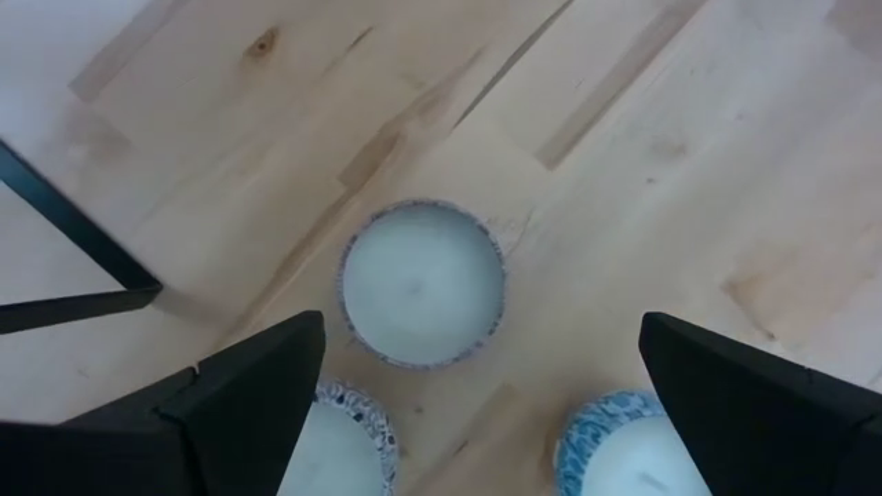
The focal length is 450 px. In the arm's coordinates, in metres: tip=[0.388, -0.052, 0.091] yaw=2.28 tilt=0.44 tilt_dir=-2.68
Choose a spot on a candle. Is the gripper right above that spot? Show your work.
Candle: pixel (423, 273)
Where the gripper would land: (457, 316)
Error right in the image ≈ -0.012 m
Error up in the image ≈ 0.015 m
Image right, in the arm's axes = (cos(yaw), sin(yaw)) = (cos(2.28), sin(2.28)) = (-0.651, 0.759)
Image up, in the arm's axes = (-sin(yaw), cos(yaw)) = (-0.759, -0.651)
Move = error right × image right + error up × image up = -0.012 × (-0.651, 0.759) + 0.015 × (-0.759, -0.651) = (-0.004, -0.019) m
Target = tip + move = (0.388, -0.052) + (-0.004, -0.019) = (0.384, -0.071) m
Distance to move = √((-0.004)² + (-0.019)²) = 0.019 m
Lined up (within 0.02 m)? 0.019 < 0.02, so yes
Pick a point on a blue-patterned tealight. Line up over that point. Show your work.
Blue-patterned tealight: pixel (345, 459)
Where the gripper would land: (457, 316)
Error right in the image ≈ -0.039 m
Error up in the image ≈ -0.048 m
Image right, in the arm's axes = (cos(yaw), sin(yaw)) = (cos(2.28), sin(2.28)) = (-0.651, 0.759)
Image up, in the arm's axes = (-sin(yaw), cos(yaw)) = (-0.759, -0.651)
Move = error right × image right + error up × image up = -0.039 × (-0.651, 0.759) + (-0.048) × (-0.759, -0.651) = (0.062, 0.002) m
Target = tip + move = (0.388, -0.052) + (0.062, 0.002) = (0.450, -0.050) m
Distance to move = √(0.062² + 0.002²) = 0.062 m
Lined up already (within 0.02 m)? 0.062 ≥ 0.02, so no
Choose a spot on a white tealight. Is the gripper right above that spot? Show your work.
White tealight: pixel (641, 466)
Where the gripper would land: (457, 316)
Error right in the image ≈ 0.067 m
Error up in the image ≈ -0.055 m
Image right, in the arm's axes = (cos(yaw), sin(yaw)) = (cos(2.28), sin(2.28)) = (-0.651, 0.759)
Image up, in the arm's axes = (-sin(yaw), cos(yaw)) = (-0.759, -0.651)
Move = error right × image right + error up × image up = 0.067 × (-0.651, 0.759) + (-0.055) × (-0.759, -0.651) = (-0.002, 0.087) m
Target = tip + move = (0.388, -0.052) + (-0.002, 0.087) = (0.386, 0.035) m
Distance to move = √((-0.002)² + 0.087²) = 0.087 m
Lined up (within 0.02 m)? 0.087 ≥ 0.02, so no
